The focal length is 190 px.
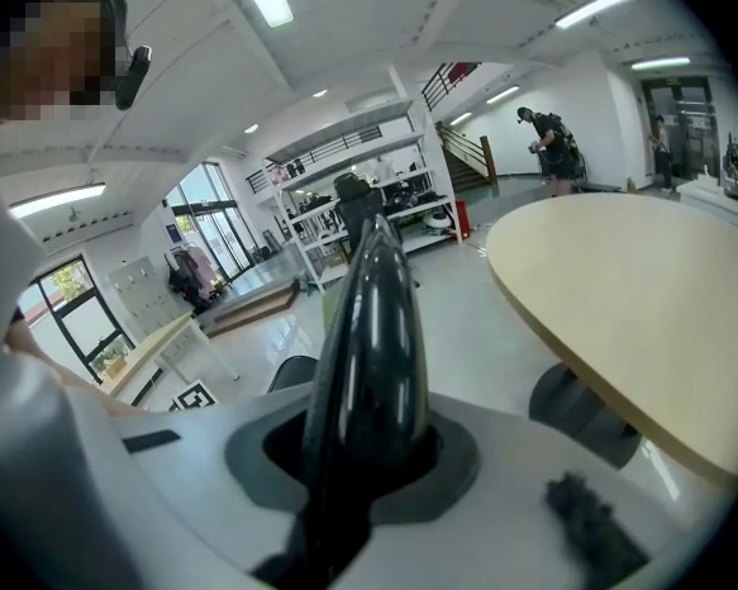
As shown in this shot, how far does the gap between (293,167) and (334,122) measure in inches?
27.67

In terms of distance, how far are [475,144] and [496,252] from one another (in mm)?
5928

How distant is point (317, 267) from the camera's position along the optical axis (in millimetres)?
2902

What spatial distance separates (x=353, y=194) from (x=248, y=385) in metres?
2.114

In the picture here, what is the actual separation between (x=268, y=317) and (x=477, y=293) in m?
2.492

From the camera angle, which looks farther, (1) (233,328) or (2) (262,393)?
(1) (233,328)

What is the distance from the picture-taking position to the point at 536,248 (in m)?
0.312

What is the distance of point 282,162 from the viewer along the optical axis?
2137 mm

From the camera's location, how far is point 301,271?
2.863 m

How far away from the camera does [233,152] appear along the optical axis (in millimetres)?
5592

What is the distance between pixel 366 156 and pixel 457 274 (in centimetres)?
176.0

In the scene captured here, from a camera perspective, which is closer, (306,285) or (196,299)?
(306,285)

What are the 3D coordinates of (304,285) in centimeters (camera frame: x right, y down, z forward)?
(-97.4, -14.0, 279.3)

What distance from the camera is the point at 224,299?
3514 millimetres

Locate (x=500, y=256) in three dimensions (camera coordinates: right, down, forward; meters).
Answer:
(0.263, -0.075, 0.339)

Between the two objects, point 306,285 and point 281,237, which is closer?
point 306,285

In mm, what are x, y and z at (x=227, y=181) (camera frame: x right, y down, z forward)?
(-5445, -4369, 5632)

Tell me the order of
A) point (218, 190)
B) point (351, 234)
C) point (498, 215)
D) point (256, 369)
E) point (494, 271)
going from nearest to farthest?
point (494, 271) → point (256, 369) → point (351, 234) → point (498, 215) → point (218, 190)

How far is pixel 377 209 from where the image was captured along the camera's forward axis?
1871mm

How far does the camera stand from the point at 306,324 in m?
1.951

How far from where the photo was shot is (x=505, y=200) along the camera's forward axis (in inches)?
117.57

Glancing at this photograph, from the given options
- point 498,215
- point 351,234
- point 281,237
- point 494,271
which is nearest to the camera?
point 494,271

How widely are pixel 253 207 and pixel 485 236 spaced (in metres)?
8.437
